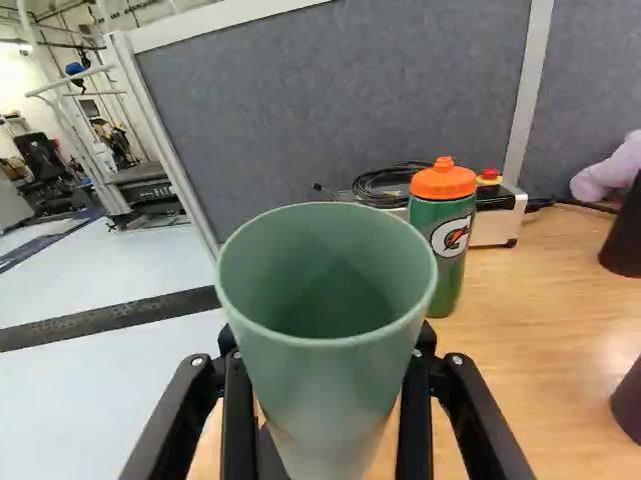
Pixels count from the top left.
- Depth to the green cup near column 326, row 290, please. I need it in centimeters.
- ~13.2 cm.
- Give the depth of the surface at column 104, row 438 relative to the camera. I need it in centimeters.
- ~89.6 cm.
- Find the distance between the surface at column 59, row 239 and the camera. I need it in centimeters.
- ~303.0 cm.
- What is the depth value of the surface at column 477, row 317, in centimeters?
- ~33.5 cm.
